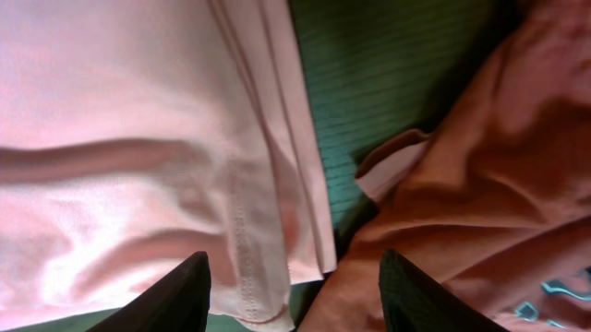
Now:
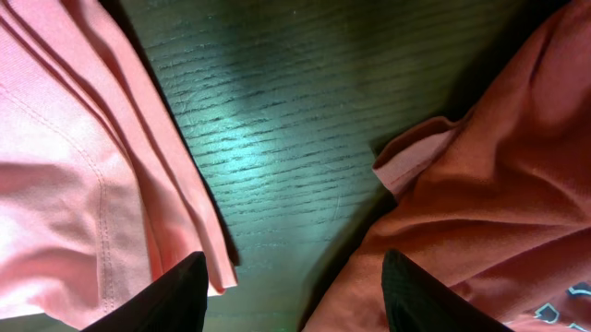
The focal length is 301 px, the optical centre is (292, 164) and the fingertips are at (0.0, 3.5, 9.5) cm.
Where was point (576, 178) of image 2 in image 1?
[537, 184]
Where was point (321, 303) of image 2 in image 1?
[312, 308]
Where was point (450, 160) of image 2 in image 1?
[425, 170]
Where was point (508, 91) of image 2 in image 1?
[474, 105]
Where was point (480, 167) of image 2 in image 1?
[452, 175]
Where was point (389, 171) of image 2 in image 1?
[370, 181]
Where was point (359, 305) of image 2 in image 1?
[347, 309]
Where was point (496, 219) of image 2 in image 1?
[468, 224]
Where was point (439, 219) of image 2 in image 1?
[417, 224]
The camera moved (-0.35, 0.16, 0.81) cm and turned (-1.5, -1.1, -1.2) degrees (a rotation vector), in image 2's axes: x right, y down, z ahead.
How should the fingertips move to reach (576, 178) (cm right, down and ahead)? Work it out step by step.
Same point in image 1: (537, 184)
Lens distortion: small
With the camera's turn undone = (537, 184) rotated by (1.5, 1.1, 1.2) degrees = (546, 182)
Disparity in x = 546 - 576 = -30 px
Pixels from centre = 546 - 292 = 254 px
Depth = (focal length × move right - pixels from centre × move ahead) / disparity = (301 × (-0.35) - 254 × 0.81) / (-30) = (-105.35 - 205.74) / (-30) = -311.09 / (-30) = 10.4 cm
Right of the camera = (x - centre x) × depth / focal length = (576 - 292) × 10.4 / 301 = 9.8 cm
Down from the camera = (y - centre y) × depth / focal length = (178 - 164) × 10.4 / 301 = 0.5 cm
Offset = (right, down, depth) - fingertips = (9.8, 0.5, 10.4) - (0.0, 3.5, 9.5) = (9.8, -3.0, 0.9) cm
Between the fingers? no
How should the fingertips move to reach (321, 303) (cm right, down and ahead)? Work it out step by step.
Same point in image 1: (312, 308)
Lens distortion: small
With the camera's turn undone = (312, 308) rotated by (1.5, 1.1, 1.2) degrees = (315, 299)
Disparity in x = 315 - 321 = -6 px, too small to triangulate
Depth by eye ≈ 16.7 cm
Right of the camera = (x - centre x) × depth / focal length = (321 - 292) × 16.7 / 301 = 1.6 cm
Down from the camera = (y - centre y) × depth / focal length = (303 - 164) × 16.7 / 301 = 7.7 cm
Offset = (right, down, depth) - fingertips = (1.6, 7.7, 16.7) - (0.0, 3.5, 9.5) = (1.6, 4.2, 7.2) cm
Between the fingers? no
